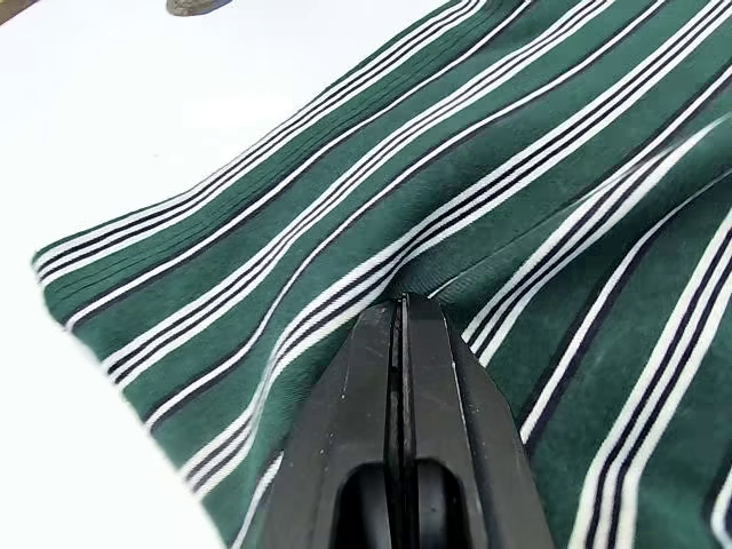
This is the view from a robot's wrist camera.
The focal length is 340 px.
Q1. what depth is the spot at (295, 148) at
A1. 129mm

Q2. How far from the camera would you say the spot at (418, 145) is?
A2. 107mm

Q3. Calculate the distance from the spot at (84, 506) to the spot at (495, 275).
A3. 130mm

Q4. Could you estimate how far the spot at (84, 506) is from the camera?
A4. 96mm

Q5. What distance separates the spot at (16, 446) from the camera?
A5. 103mm

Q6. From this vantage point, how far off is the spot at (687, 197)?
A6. 90mm

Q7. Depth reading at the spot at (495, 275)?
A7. 92mm

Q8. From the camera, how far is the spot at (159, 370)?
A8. 99mm

